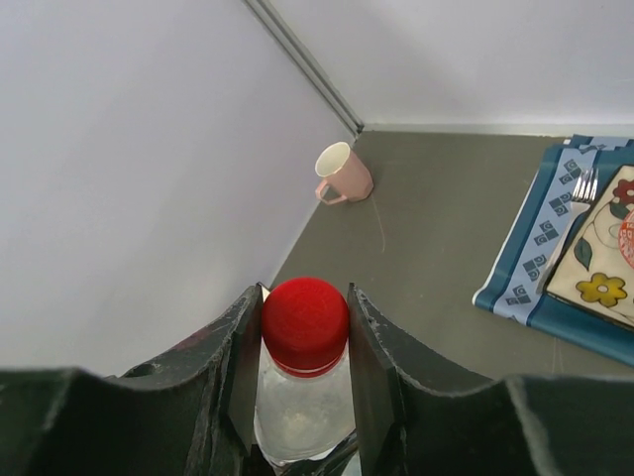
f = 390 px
Q: the depth at the surface at (x=493, y=70)? No need to be exact. Say it as you would aloud.
A: sixty-two centimetres
Q: the depth at the surface at (x=38, y=66)? No need to be exact. Say it as you would aloud.
A: fifty-eight centimetres
Q: the depth at the surface at (x=324, y=204)? No need to be exact. Say it as you would aloud.
A: eighty-nine centimetres
Q: the depth at the surface at (x=567, y=83)? No need to be exact. Say it as you would aloud.
A: fifty-seven centimetres
Q: the depth at the surface at (x=408, y=231)? No need to be exact. Say it as you would aloud.
A: seventy-one centimetres
